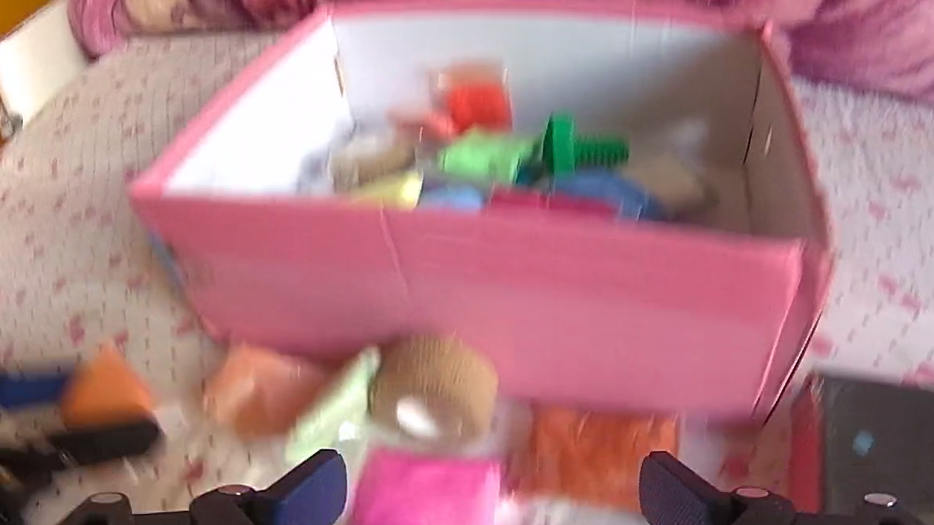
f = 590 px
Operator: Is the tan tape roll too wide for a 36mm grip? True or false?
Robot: true
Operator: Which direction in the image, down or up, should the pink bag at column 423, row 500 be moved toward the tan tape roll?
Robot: up
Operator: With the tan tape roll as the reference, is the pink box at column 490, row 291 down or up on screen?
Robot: up
